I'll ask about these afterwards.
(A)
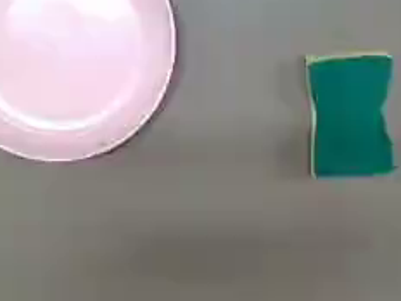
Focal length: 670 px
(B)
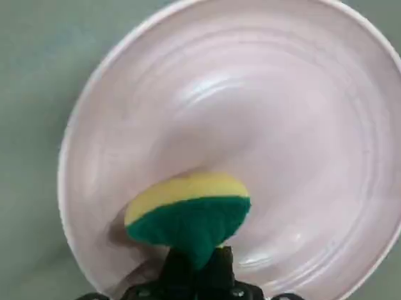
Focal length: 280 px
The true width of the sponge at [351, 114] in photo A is 6.4 cm.
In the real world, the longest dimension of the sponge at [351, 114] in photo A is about 10.4 cm.
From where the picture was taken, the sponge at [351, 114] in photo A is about 56.3 cm away.
